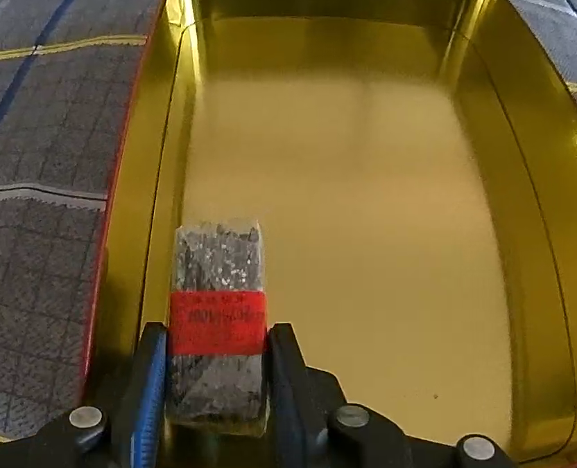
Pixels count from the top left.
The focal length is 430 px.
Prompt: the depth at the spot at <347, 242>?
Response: 167 mm

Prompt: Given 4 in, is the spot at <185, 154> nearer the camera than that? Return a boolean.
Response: false

